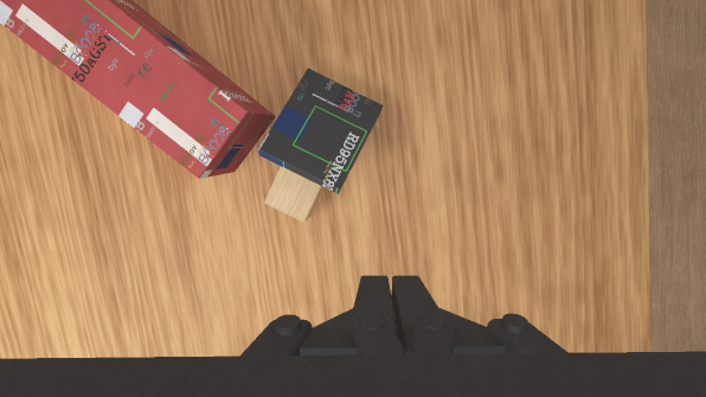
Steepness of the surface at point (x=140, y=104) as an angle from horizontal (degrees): 0
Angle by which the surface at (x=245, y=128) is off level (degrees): 90
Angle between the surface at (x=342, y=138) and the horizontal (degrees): 29
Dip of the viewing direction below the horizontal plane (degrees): 81
